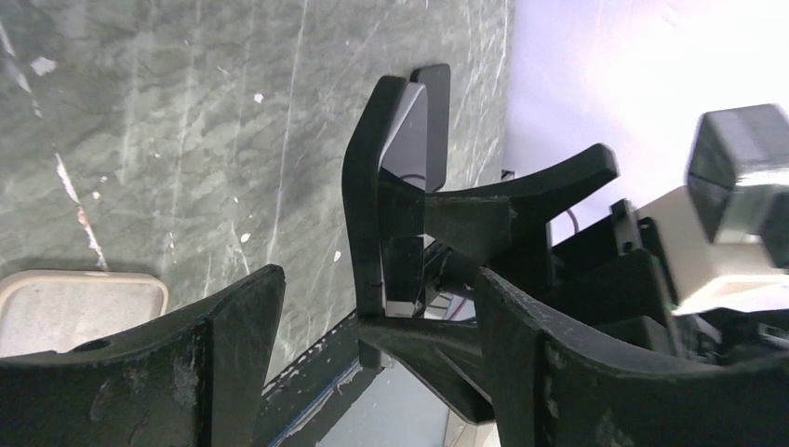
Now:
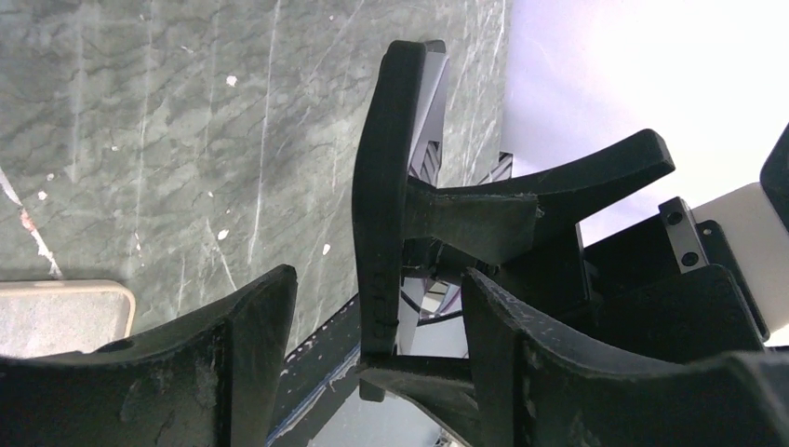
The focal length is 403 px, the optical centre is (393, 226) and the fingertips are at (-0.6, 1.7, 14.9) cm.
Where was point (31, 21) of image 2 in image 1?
[98, 46]
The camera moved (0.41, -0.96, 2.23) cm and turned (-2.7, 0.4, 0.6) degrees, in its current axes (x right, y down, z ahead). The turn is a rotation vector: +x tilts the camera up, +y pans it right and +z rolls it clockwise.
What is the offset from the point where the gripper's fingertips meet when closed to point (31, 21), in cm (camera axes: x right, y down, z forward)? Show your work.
In image 1: (98, 46)
Lens distortion: small
Without the rotation = (98, 46) rotated by (2.7, -0.4, -0.6) degrees = (85, 25)
Parallax in x = 85 − 31 = 54 px
Pixels from centre = 85 − 393 = -308 px
Depth = (focal length × move right − pixels from centre × move ahead) ÷ parallax = (403 × 0.41 − (-308) × 2.23) ÷ 54 = (165.23 − (-686.84)) ÷ 54 = 852.07 ÷ 54 = 15.8 cm
Right of the camera ≈ -14.4 cm
Down from the camera ≈ -8.1 cm
Offset = (right, down, depth) − fingertips = (-14.4, -8.1, 15.8) − (-0.6, 1.7, 14.9) = (-13.8, -9.8, 0.9) cm
If I closed now, would that point be between the fingertips? no
